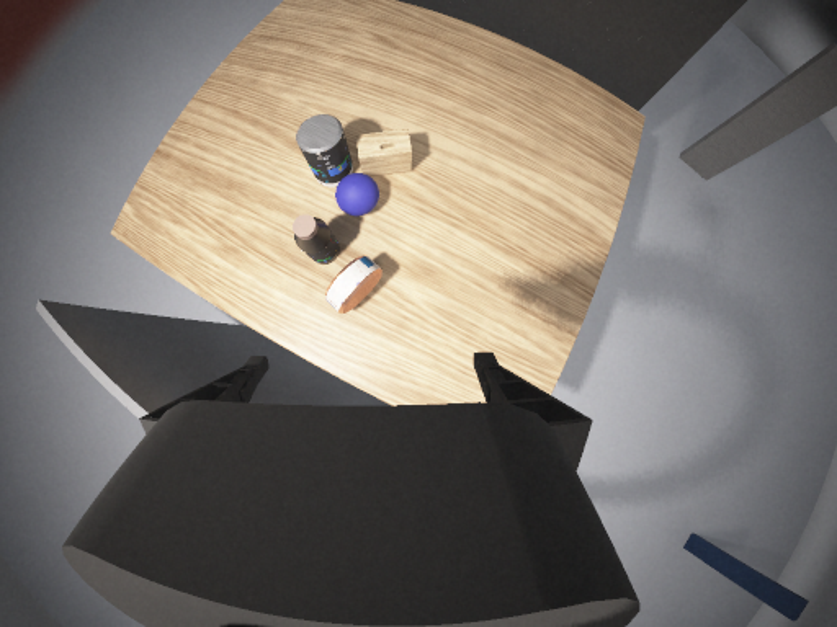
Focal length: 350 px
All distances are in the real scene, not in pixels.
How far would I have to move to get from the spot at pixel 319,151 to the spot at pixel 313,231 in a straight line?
0.115 metres
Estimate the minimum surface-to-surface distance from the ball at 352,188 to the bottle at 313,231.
0.037 metres
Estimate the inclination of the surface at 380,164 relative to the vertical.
1°
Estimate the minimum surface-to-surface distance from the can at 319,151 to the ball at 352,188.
0.010 metres
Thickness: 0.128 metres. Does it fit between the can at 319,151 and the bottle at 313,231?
no
